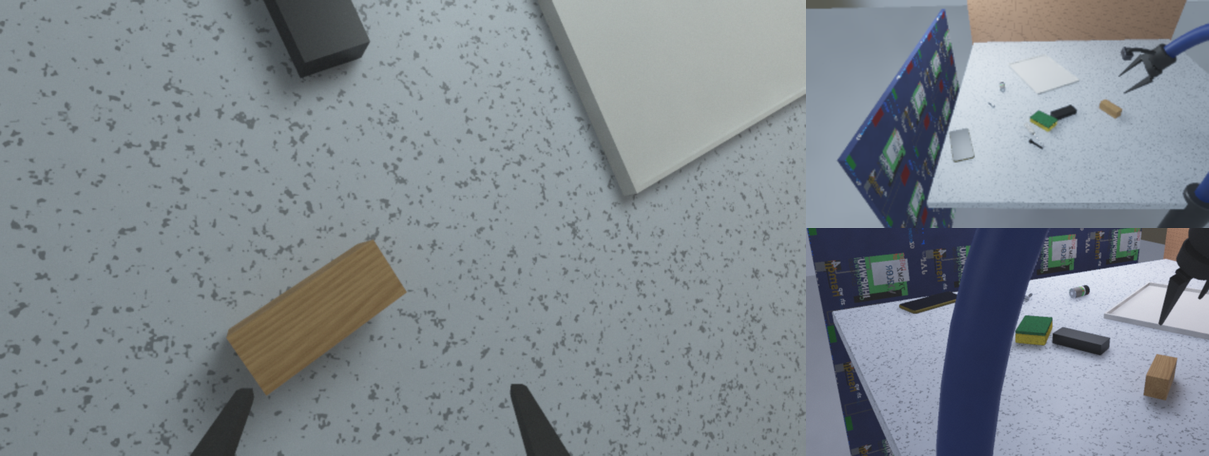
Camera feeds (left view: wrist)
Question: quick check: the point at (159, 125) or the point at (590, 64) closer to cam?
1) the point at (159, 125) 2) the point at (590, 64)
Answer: 1) the point at (159, 125)

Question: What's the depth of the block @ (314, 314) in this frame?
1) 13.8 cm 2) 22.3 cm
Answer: 2) 22.3 cm

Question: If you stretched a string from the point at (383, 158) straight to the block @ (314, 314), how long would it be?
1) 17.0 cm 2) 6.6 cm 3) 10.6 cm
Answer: 3) 10.6 cm

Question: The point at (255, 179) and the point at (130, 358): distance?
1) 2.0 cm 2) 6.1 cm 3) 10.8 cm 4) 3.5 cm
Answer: 3) 10.8 cm

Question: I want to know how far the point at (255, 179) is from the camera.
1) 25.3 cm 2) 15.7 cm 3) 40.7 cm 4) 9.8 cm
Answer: 1) 25.3 cm

